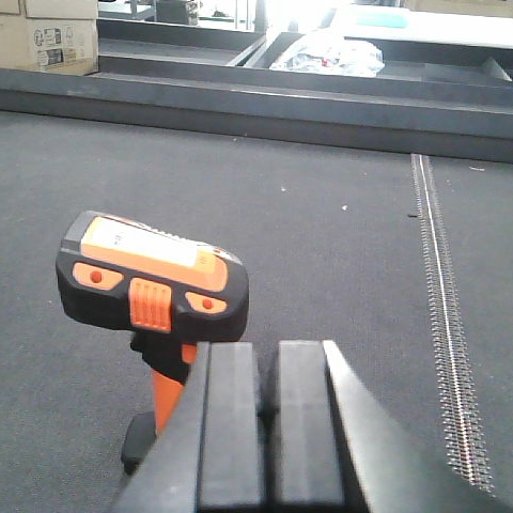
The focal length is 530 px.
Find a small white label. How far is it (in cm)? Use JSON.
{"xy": [112, 234], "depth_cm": 28.7}
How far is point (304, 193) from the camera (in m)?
0.731
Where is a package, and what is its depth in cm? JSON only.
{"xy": [15, 34], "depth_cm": 92.7}
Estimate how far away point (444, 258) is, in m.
0.605
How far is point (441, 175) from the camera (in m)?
0.792
